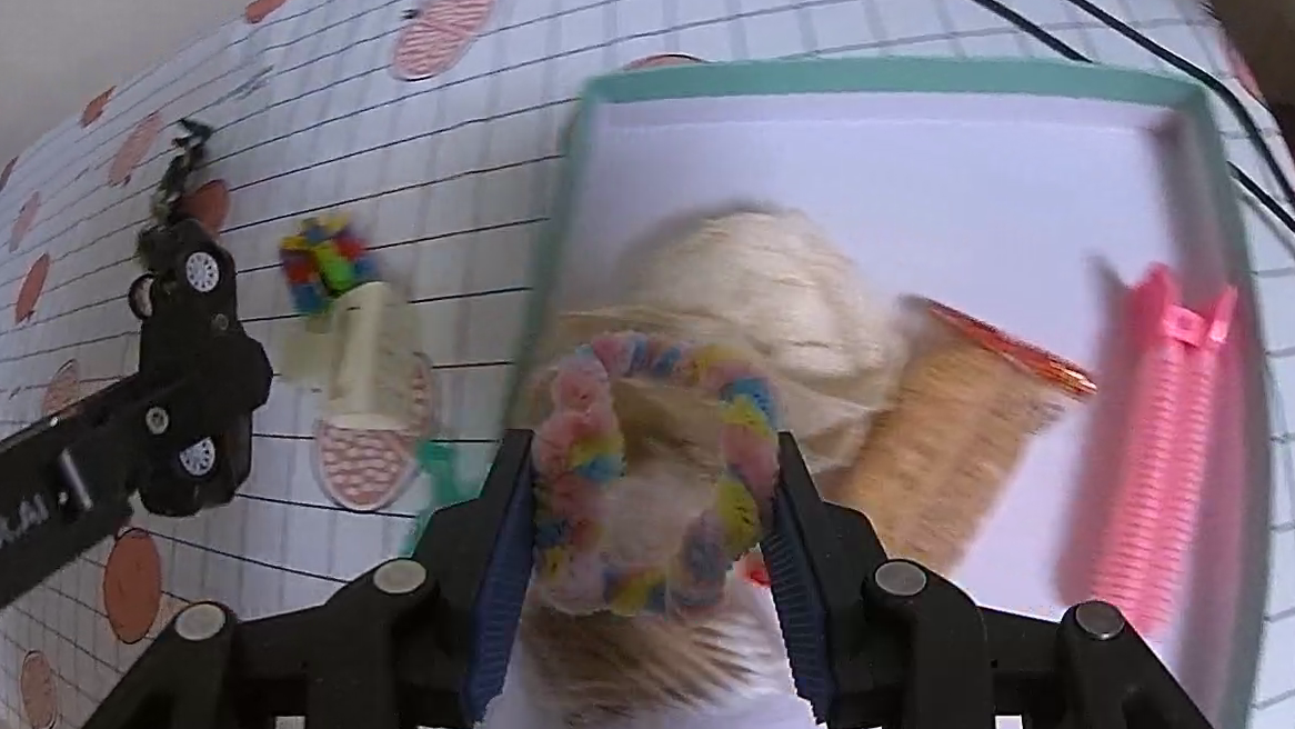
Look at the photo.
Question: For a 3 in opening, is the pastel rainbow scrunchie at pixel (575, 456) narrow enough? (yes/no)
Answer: Yes

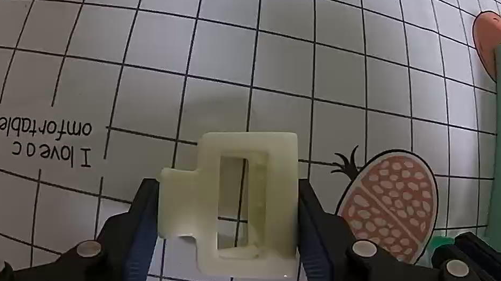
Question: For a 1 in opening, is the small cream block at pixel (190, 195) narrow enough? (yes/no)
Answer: No

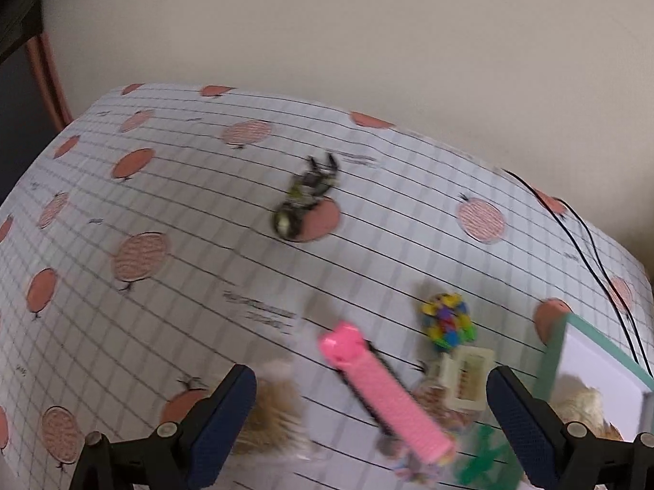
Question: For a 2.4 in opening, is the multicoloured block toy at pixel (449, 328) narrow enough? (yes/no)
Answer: Yes

